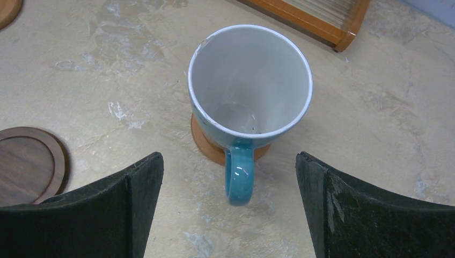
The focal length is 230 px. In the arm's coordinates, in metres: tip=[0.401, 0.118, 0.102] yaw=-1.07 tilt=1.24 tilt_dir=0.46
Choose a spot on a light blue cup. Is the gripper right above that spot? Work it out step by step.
Light blue cup: pixel (250, 80)
Spot straight below the gripper: (228, 158)
Error right in the picture: about 0.021 m
Error up in the picture: about 0.076 m
Picture right, in the arm's axes = (cos(yaw), sin(yaw)) = (cos(-1.07), sin(-1.07)) = (0.480, -0.877)
Picture up, in the arm's axes = (-sin(yaw), cos(yaw)) = (0.877, 0.480)
Move = error right * picture right + error up * picture up = 0.021 * (0.480, -0.877) + 0.076 * (0.877, 0.480) = (0.077, 0.018) m
Goal = tip + move = (0.401, 0.118) + (0.077, 0.018) = (0.478, 0.136) m
Distance to move = sqrt(0.077^2 + 0.018^2) = 0.079 m
Lined up (within 0.02 m)? 0.079 >= 0.02, so no
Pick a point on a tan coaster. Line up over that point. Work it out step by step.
Tan coaster: pixel (213, 152)
Spot straight below the gripper: (228, 158)
Error right in the picture: about -0.008 m
Error up in the picture: about 0.025 m
Picture right, in the arm's axes = (cos(yaw), sin(yaw)) = (cos(-1.07), sin(-1.07)) = (0.480, -0.877)
Picture up, in the arm's axes = (-sin(yaw), cos(yaw)) = (0.877, 0.480)
Move = error right * picture right + error up * picture up = -0.008 * (0.480, -0.877) + 0.025 * (0.877, 0.480) = (0.018, 0.019) m
Goal = tip + move = (0.401, 0.118) + (0.018, 0.019) = (0.419, 0.137) m
Distance to move = sqrt(0.018^2 + 0.019^2) = 0.026 m
Already lined up (within 0.02 m)? 0.026 >= 0.02, so no
